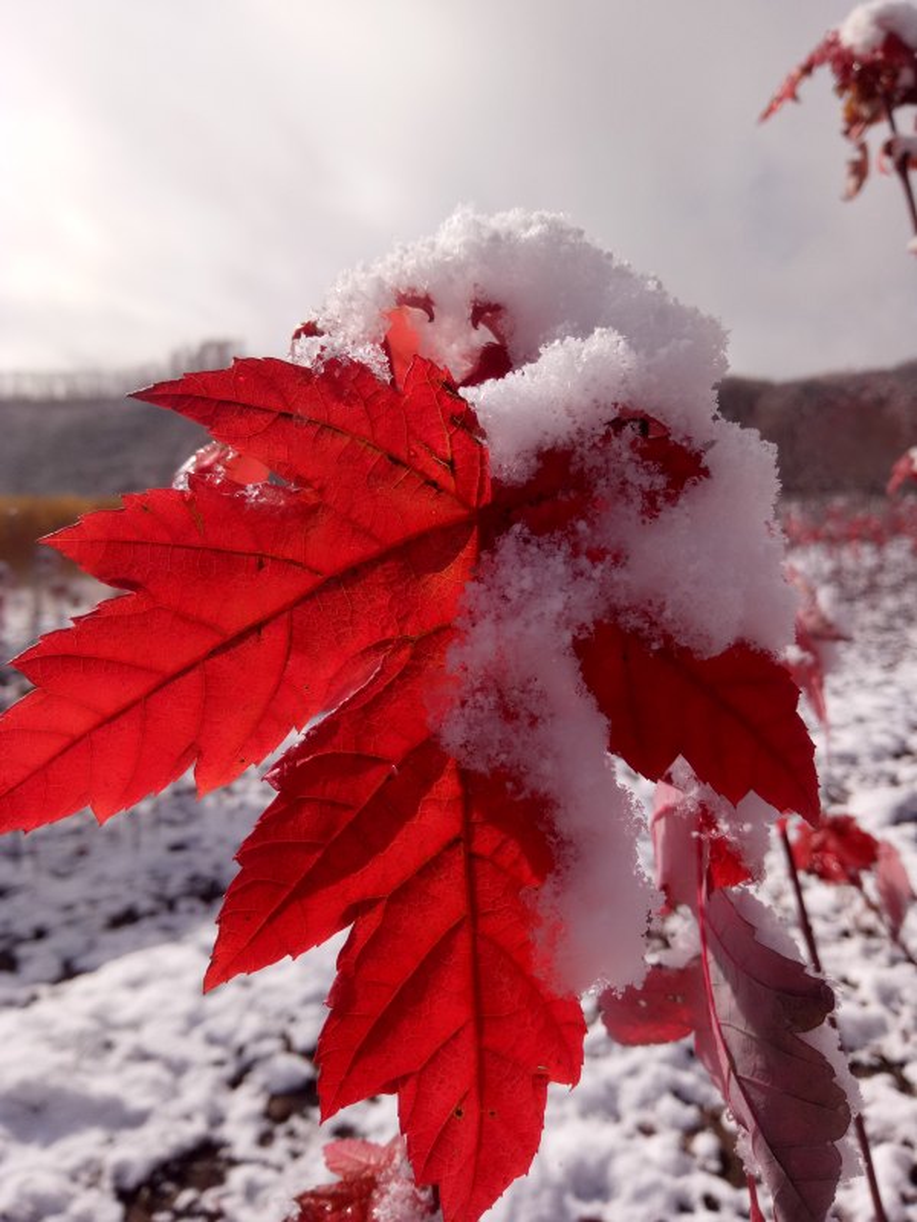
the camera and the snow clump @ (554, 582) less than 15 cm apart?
Yes
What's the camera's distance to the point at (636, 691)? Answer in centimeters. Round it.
The point at (636, 691) appears at a camera distance of 10 cm.
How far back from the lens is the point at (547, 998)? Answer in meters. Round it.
The estimated depth of the point at (547, 998) from the camera is 0.10 m.
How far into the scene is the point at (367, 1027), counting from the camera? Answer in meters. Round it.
The camera is separated from the point at (367, 1027) by 0.10 m.
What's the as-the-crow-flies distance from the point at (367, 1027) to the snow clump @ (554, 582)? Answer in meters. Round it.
In the real scene, the point at (367, 1027) and the snow clump @ (554, 582) are separated by 0.05 m, point to point.
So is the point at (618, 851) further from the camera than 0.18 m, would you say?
No
